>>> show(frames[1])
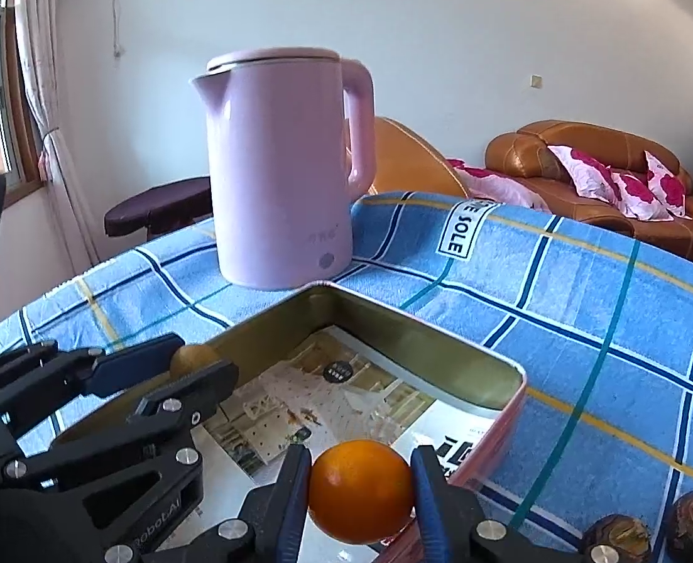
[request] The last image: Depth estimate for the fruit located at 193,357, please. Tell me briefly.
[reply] Around 16.5 cm.
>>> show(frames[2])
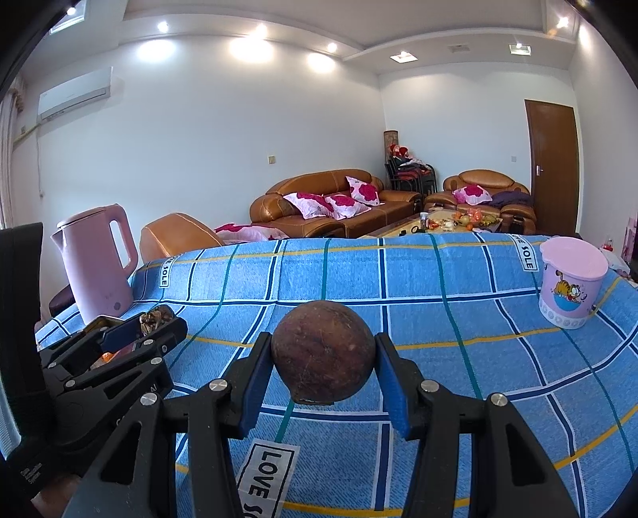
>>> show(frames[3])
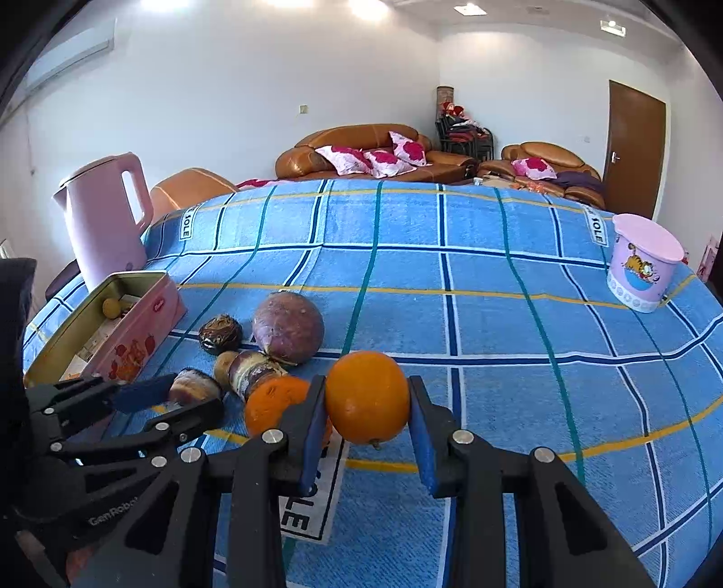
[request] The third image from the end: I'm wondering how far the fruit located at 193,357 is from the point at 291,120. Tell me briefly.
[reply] approx 20.8 cm
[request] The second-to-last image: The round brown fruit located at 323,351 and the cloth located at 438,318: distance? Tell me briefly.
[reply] Best guess: 20.8 cm.
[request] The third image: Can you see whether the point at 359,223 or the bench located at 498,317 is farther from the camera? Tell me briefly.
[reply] It would be the point at 359,223.
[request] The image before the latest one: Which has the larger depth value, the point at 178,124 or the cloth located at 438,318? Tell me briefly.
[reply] The point at 178,124, I'd say.
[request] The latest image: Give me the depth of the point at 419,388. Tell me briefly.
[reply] Depth: 10.4 cm.
